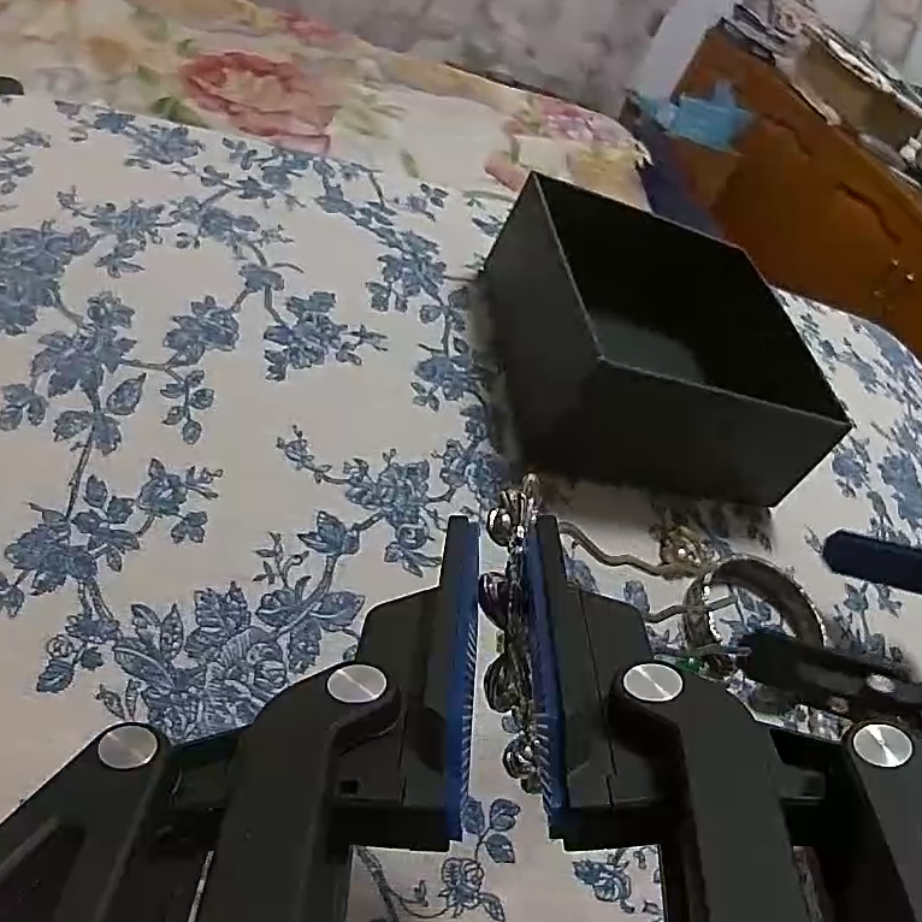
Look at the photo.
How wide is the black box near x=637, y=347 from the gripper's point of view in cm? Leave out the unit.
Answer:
15.8
